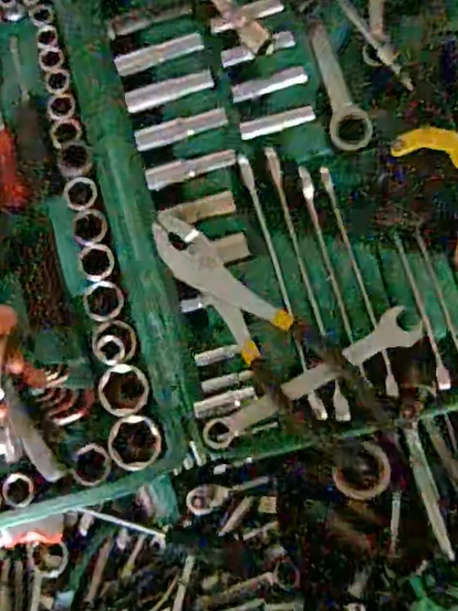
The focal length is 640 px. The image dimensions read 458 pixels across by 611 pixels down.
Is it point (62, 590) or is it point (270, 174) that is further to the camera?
point (62, 590)

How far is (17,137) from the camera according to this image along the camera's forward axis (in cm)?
54.4

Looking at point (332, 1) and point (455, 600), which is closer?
point (332, 1)

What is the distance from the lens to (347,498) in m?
0.646

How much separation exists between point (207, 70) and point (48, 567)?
0.513 meters

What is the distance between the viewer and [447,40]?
52.6 cm

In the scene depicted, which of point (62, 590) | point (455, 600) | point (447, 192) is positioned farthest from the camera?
point (62, 590)

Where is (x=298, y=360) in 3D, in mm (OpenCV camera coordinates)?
(54, 43, 507)

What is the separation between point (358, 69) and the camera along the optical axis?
0.538 m

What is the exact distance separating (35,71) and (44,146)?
0.069m

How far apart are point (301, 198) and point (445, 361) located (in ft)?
0.563

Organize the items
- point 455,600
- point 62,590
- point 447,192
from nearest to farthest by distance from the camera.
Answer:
1. point 447,192
2. point 455,600
3. point 62,590

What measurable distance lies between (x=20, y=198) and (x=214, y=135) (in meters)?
0.171

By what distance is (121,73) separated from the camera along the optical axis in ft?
1.785

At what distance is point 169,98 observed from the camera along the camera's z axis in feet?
1.773

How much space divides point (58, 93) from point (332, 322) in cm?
29.9

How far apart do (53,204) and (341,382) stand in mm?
274

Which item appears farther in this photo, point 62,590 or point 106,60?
point 62,590

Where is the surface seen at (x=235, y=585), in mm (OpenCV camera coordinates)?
(6, 280, 654)

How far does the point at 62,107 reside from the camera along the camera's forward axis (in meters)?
0.537

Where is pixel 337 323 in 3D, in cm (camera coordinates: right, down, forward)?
(8.6, 1.3, 51.0)

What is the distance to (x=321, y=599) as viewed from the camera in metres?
0.640

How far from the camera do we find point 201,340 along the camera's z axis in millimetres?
512
